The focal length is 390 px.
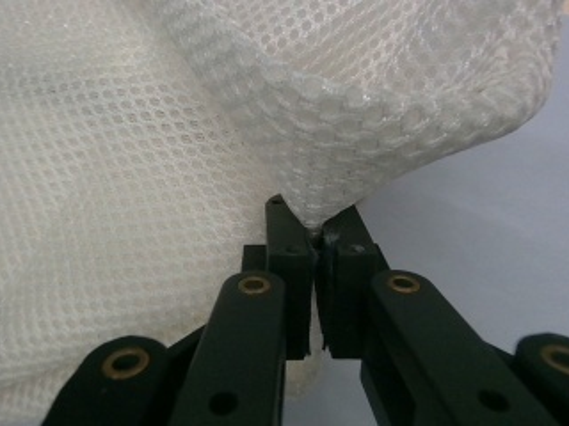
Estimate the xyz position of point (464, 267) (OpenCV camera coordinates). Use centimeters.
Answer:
(7.5, 2.2, 16.0)

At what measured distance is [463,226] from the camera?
0.166 meters

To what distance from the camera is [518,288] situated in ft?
0.504

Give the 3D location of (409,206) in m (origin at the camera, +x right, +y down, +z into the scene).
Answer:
(0.056, -0.003, 0.171)

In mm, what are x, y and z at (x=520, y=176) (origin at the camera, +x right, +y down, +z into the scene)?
(104, -16, 169)

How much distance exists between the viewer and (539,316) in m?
0.149

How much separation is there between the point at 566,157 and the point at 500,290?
69 millimetres

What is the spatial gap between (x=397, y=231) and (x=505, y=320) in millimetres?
54

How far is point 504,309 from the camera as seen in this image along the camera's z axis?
0.152 meters

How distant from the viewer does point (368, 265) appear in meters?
0.078

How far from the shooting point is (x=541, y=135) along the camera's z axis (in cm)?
17.5

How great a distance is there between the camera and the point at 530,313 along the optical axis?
15.0 cm

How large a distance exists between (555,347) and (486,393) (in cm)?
1.8

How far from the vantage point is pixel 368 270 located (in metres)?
0.079

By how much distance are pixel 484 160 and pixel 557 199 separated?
0.033m

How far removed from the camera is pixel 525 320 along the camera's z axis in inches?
5.87
